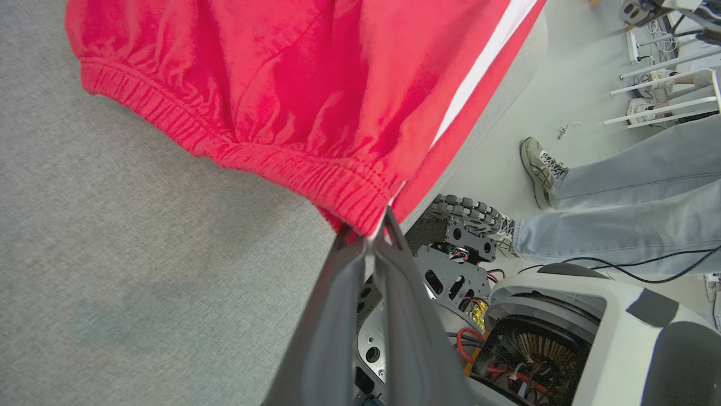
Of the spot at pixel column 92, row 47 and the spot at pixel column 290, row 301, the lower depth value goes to the spot at pixel column 92, row 47.
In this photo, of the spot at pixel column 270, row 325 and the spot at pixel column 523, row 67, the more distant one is the spot at pixel column 523, row 67.
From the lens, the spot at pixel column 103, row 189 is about 6.4 inches away.
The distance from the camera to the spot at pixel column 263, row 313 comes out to 8.4 inches.
